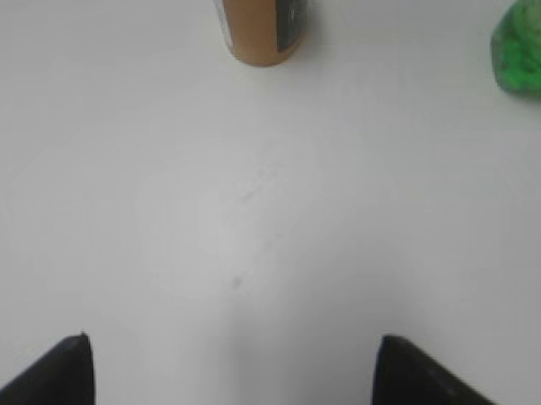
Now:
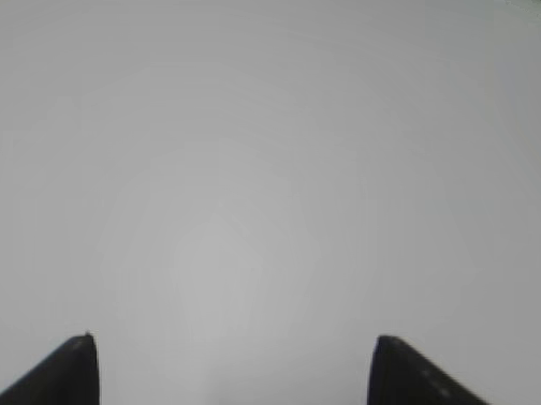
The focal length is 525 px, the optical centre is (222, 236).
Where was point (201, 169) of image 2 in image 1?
[146, 348]
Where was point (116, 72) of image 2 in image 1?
[41, 235]
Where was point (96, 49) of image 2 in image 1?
[14, 208]
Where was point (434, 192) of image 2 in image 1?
hidden
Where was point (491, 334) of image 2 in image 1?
out of view
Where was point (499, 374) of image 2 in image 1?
out of view
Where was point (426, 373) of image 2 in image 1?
on the gripper
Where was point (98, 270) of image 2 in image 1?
out of view
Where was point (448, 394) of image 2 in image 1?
on the gripper
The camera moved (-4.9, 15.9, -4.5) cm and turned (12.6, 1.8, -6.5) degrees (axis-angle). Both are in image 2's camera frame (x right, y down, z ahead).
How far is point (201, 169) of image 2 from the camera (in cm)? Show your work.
Same point in image 1: (146, 348)
Lens distortion: small
Without the rotation = (146, 348) rotated by (-12.6, -1.8, 6.5) degrees = (103, 466)
Shift in y = 466 − 169 = 297 px
Pixels from centre = 466 − 236 = 230 px
Depth = (focal length × move down − pixels from centre × move ahead) ÷ shift = (525 × 15.9 − 230 × (-4.5)) ÷ 297 = (8347.5 − (-1035)) ÷ 297 = 9382.5 ÷ 297 = 31.6 cm
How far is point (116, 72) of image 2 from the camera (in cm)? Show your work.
Same point in image 1: (41, 235)
Lens distortion: small
Without the rotation = (41, 235) rotated by (-12.6, -1.8, 6.5) degrees = (13, 330)
Shift in y = 330 − 72 = 258 px
Pixels from centre = 330 − 236 = 94 px
Depth = (focal length × move down − pixels from centre × move ahead) ÷ shift = (525 × 15.9 − 94 × (-4.5)) ÷ 258 = (8347.5 − (-423)) ÷ 258 = 8770.5 ÷ 258 = 34.0 cm
